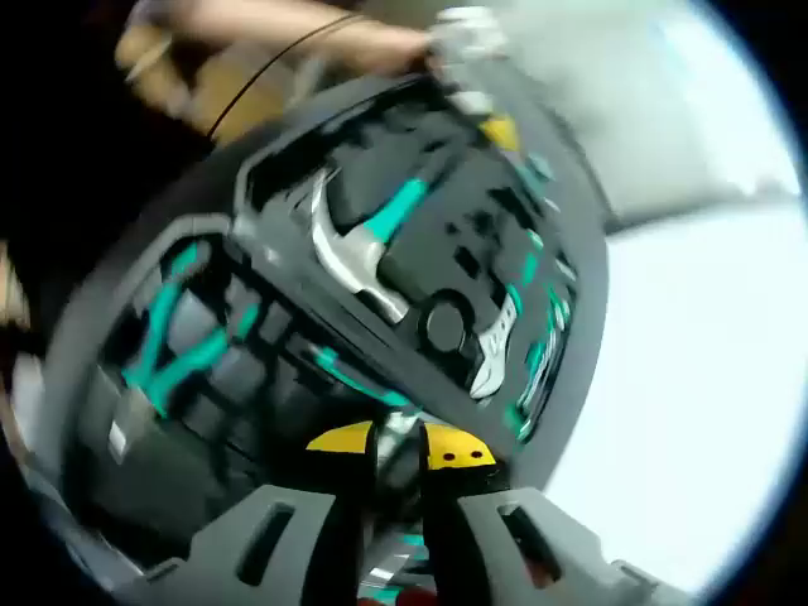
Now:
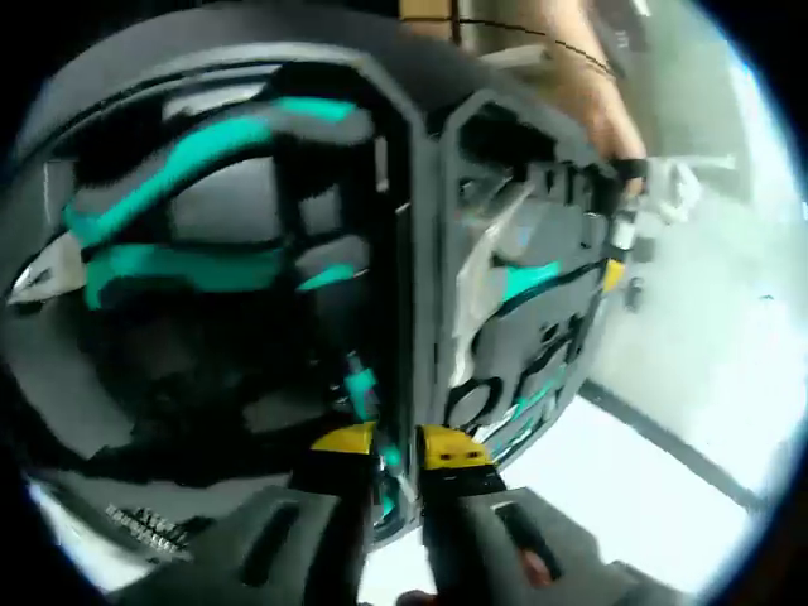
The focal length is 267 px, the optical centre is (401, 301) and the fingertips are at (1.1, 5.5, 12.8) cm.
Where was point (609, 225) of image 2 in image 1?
[451, 110]
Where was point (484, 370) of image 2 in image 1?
[416, 293]
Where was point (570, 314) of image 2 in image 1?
[484, 196]
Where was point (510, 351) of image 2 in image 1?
[430, 265]
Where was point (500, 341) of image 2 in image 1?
[407, 266]
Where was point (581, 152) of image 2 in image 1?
[353, 103]
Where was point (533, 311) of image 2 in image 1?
[422, 226]
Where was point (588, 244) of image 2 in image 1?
[438, 142]
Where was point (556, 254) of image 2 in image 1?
[397, 181]
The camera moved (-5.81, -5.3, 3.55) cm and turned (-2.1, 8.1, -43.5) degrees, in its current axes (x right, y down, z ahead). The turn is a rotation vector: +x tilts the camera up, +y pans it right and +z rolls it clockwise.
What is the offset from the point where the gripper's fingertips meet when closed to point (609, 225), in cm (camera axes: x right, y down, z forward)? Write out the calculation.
Same point in image 1: (451, 110)
Lens distortion: too large to triangulate
Depth ~ 21.6 cm
Right of the camera ~ 22.5 cm
Down from the camera ~ -8.3 cm
Offset = (right, down, depth) - fingertips = (22.5, -8.3, 21.6) - (1.1, 5.5, 12.8) = (21.4, -13.8, 8.8) cm
Between the fingers? no
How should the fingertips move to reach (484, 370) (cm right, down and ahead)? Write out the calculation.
Same point in image 1: (416, 293)
Lens distortion: small
Without the rotation = (416, 293) rotated by (2.1, -8.1, 43.5) degrees = (387, 283)
Disparity in x = 387 - 484 = -97 px
Pixels from centre = 387 - 401 = -14 px
Depth = (focal length * move right - pixels from centre * move ahead) / disparity = (267 * (-5.81) - (-14) * 3.55) / (-97) = (-1551.27 - (-49.7)) / (-97) = -1501.57 / (-97) = 15.5 cm
Right of the camera ~ 5.1 cm
Down from the camera ~ 4.2 cm
Offset = (right, down, depth) - fingertips = (5.1, 4.2, 15.5) - (1.1, 5.5, 12.8) = (4.0, -1.3, 2.7) cm
Between the fingers? no
